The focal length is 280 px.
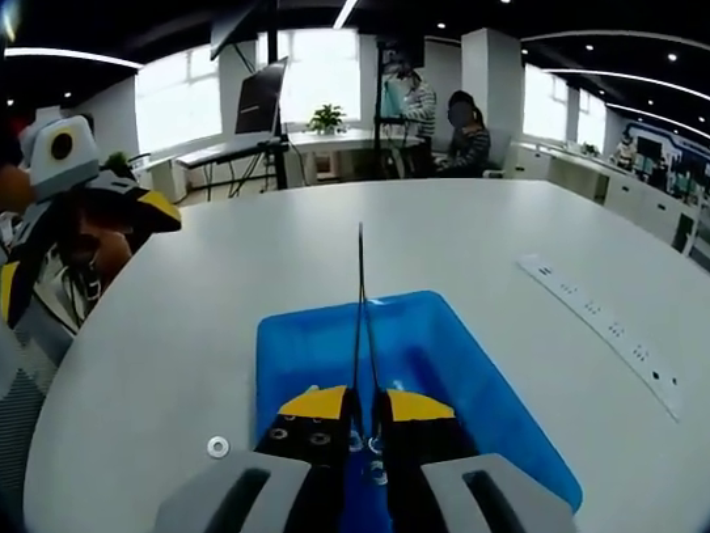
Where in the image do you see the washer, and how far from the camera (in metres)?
[218, 445], 0.133 metres

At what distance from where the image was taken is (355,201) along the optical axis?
0.534 metres

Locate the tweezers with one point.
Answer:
[362,296]

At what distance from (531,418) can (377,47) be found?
2.005 meters

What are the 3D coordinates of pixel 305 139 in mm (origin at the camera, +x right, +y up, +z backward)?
(-429, 1083, -2166)

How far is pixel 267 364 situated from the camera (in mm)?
146

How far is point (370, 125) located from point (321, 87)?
96.4 cm

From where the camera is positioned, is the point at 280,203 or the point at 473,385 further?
the point at 280,203

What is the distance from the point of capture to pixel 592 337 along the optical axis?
0.187 m

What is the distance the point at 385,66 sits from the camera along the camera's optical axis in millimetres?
1509

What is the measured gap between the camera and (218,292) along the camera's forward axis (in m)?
0.281

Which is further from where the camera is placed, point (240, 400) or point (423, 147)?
point (423, 147)

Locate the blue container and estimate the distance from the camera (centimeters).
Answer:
(440, 338), 17.3 centimeters

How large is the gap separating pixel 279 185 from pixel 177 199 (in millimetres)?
3517

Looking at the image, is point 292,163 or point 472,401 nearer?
point 472,401

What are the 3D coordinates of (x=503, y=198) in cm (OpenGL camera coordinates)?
(34.3, 15.8, -56.1)

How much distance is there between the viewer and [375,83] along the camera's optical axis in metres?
3.551

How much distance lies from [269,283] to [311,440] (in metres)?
0.244

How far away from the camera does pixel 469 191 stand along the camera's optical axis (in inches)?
23.61

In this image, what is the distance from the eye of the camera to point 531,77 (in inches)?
127.57
